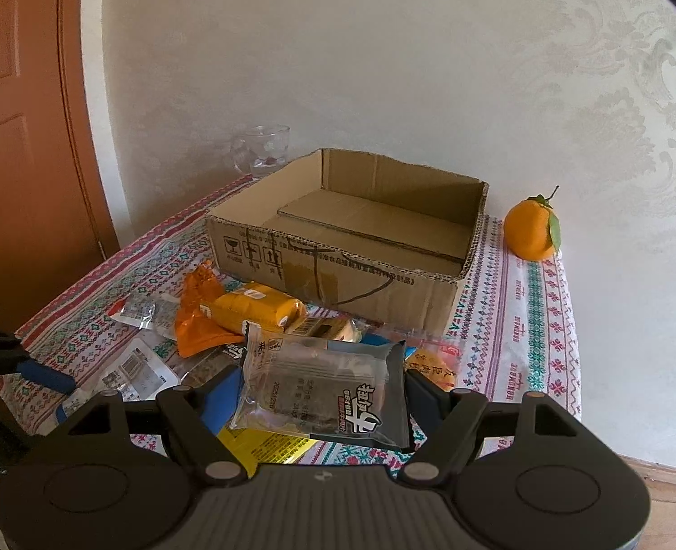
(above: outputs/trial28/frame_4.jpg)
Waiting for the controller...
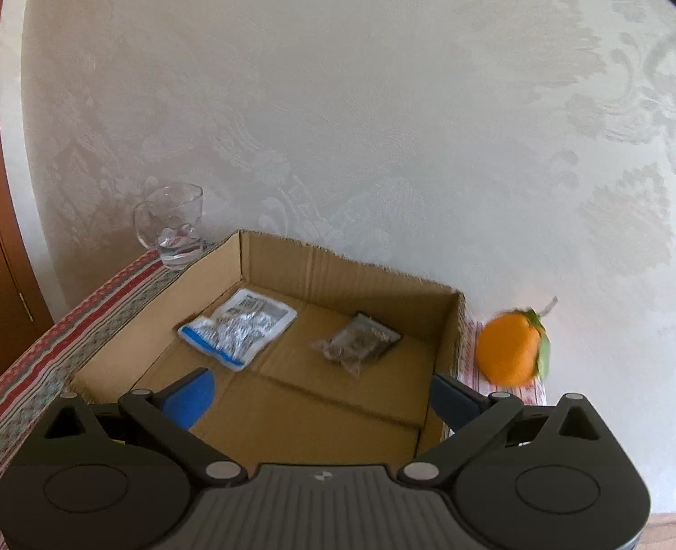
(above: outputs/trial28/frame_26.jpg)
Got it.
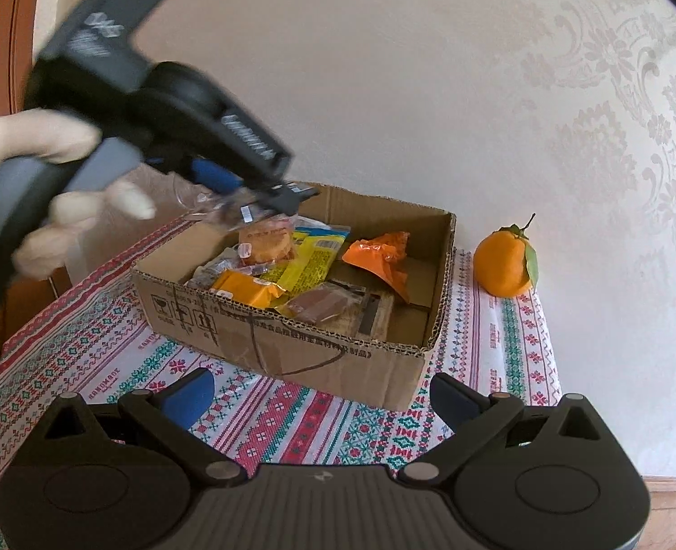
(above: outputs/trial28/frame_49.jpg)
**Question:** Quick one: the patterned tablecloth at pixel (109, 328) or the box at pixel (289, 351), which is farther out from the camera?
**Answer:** patterned tablecloth

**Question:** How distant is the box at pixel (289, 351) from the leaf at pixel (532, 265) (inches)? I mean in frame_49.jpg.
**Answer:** 11.7

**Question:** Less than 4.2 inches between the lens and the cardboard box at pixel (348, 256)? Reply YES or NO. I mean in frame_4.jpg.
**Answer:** NO.

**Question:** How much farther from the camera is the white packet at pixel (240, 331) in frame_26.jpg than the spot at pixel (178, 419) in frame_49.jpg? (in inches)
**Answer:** 8.2

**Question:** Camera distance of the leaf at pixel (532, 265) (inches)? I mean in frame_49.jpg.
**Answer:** 13.7

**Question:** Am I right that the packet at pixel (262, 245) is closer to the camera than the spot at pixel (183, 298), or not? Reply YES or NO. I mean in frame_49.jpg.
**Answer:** NO.

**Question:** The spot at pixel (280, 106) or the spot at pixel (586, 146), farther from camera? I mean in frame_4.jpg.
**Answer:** spot at pixel (280, 106)

